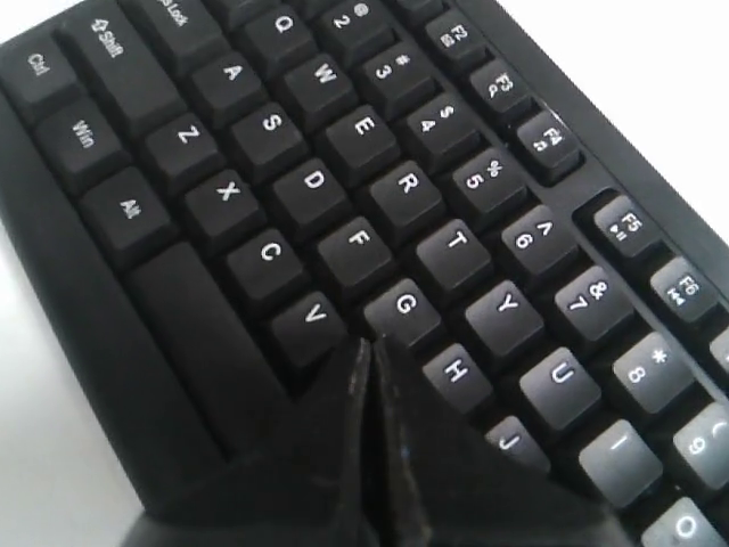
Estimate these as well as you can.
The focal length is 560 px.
The keyboard @ <246, 182> lies to the gripper's left.
